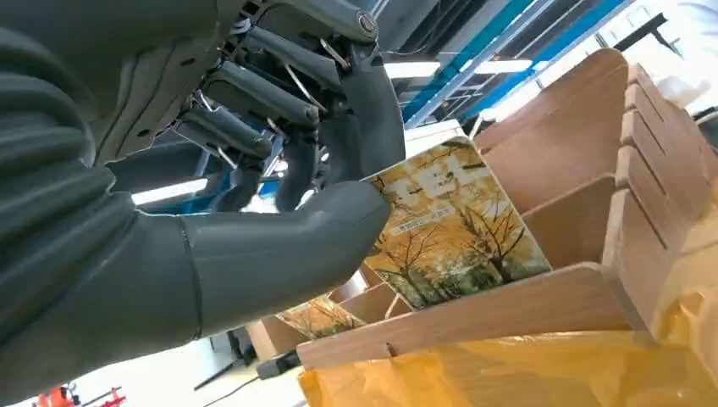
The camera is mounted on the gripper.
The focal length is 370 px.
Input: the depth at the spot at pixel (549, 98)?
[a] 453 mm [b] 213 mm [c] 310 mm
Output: b
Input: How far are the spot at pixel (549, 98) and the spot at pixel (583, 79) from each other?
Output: 19 mm
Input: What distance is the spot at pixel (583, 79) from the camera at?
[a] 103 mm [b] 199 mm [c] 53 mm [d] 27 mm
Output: b
